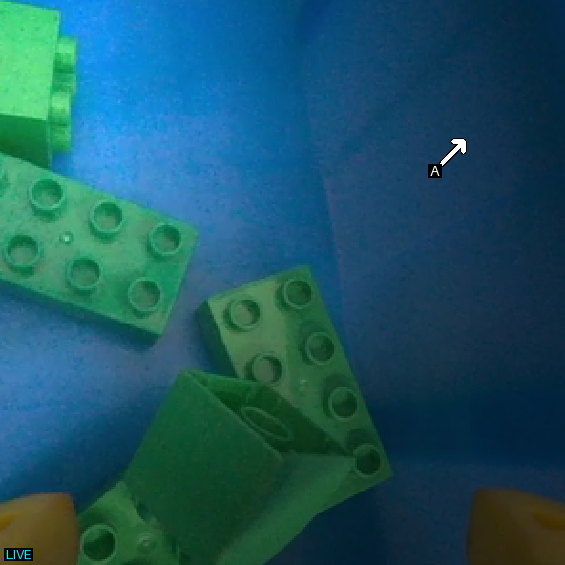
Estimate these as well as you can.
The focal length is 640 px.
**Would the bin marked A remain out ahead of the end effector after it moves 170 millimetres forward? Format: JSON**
{"result": false}

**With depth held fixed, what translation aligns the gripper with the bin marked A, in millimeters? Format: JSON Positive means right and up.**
{"right_mm": 43, "up_mm": 40}

